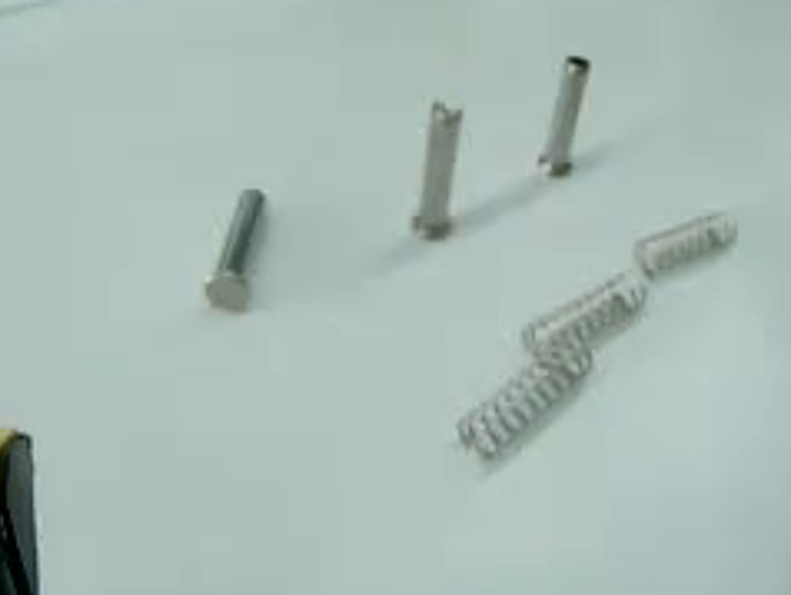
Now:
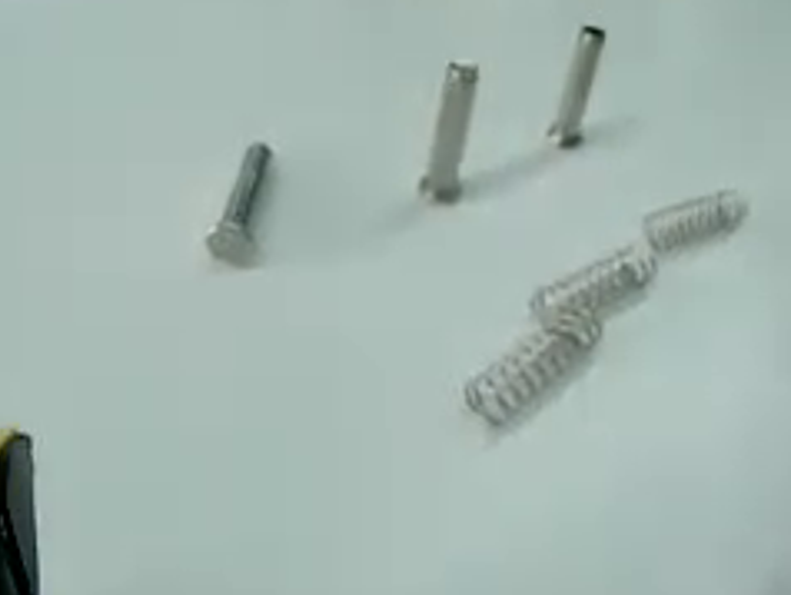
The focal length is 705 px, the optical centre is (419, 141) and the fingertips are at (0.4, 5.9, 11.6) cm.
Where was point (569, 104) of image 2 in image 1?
[558, 133]
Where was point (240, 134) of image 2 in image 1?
[233, 181]
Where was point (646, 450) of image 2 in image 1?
[639, 478]
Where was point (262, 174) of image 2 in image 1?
[256, 219]
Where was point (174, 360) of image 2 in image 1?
[171, 407]
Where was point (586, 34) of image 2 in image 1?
[571, 64]
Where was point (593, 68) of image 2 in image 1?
[579, 97]
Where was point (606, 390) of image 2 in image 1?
[599, 420]
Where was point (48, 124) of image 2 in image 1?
[44, 175]
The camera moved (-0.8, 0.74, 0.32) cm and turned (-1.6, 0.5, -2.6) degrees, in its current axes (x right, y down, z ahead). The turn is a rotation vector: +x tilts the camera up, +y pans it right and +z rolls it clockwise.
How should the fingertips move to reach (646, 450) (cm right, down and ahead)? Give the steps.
In image 1: (639, 478)
Lens distortion: significant, but it mostly cancels in the depth
With the camera's turn undone = (639, 478) rotated by (1.6, -0.5, 2.6) degrees = (615, 463)
Shift in x = 615 - 646 = -31 px
Pixels from centre = 615 - 419 = 196 px
Depth = (focal length * move right - pixels from centre * move ahead) / shift = (705 * (-0.8) - 196 * 0.32) / (-31) = (-564 - 62.72) / (-31) = -626.72 / (-31) = 20.2 cm
Right of the camera ~ 7.3 cm
Down from the camera ~ 9.9 cm
From the fingertips = (right, down, depth) - fingertips = (7.3, 9.9, 20.2) - (0.4, 5.9, 11.6) = (6.9, 4.0, 8.6) cm
Between the fingers? no
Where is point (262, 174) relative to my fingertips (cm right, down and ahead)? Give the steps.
In image 1: (256, 219)
Lens distortion: small
With the camera's turn undone = (256, 219) rotated by (1.6, -0.5, 2.6) degrees = (247, 192)
Shift in y = 192 - 174 = 18 px
Pixels from centre = 192 - 141 = 51 px
Depth = (focal length * move down - pixels from centre * move ahead) / shift = (705 * 0.74 - 51 * 0.32) / 18 = (521.7 - 16.32) / 18 = 505.38 / 18 = 28.1 cm
Right of the camera = (x - centre x) * depth / focal length = (262 - 419) * 28.1 / 705 = -6.3 cm
Down from the camera = (y - centre y) * depth / focal length = (174 - 141) * 28.1 / 705 = 1.3 cm
From the fingertips = (right, down, depth) - fingertips = (-6.3, 1.3, 28.1) - (0.4, 5.9, 11.6) = (-6.7, -4.6, 16.5) cm
Between the fingers? no
